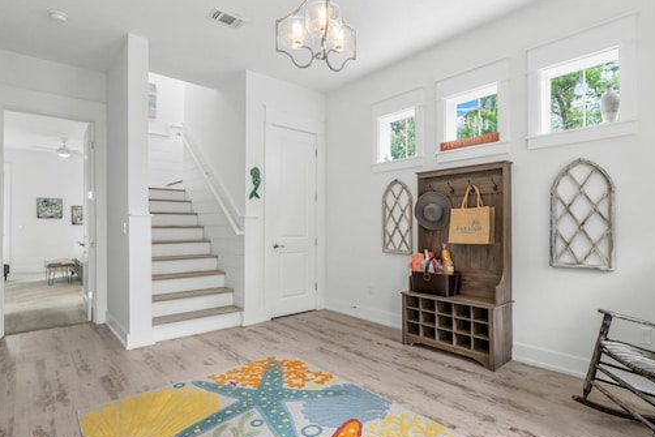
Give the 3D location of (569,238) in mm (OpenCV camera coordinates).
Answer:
(1855, 151, 2768)

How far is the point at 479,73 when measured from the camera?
338 centimetres

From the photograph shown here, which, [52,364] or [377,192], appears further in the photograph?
[377,192]

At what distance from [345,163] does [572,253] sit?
2817 mm

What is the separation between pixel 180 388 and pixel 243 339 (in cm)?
114

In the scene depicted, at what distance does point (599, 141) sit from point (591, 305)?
120cm

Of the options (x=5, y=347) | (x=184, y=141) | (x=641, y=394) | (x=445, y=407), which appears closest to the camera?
(x=641, y=394)

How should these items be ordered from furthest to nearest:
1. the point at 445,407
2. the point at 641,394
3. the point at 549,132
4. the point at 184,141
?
the point at 184,141 → the point at 549,132 → the point at 445,407 → the point at 641,394

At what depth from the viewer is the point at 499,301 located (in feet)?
9.66

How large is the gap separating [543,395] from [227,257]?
141 inches

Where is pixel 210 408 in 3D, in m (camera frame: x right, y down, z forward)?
(-0.72, 1.18, 2.34)

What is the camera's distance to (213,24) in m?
3.45

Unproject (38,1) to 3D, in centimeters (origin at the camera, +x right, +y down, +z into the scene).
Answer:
(-225, -169, 316)

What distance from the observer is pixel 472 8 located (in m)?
3.08

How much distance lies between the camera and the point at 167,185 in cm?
666

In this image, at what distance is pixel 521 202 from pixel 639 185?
0.81 m

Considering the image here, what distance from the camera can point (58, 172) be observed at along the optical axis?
9034 millimetres

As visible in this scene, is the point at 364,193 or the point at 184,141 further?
the point at 184,141

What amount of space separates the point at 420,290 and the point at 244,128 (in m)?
2.68

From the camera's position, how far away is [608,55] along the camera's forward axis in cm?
268

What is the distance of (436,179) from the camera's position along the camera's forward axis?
3.64 metres

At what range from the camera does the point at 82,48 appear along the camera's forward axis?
12.9 feet

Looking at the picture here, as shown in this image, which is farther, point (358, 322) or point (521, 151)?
point (358, 322)
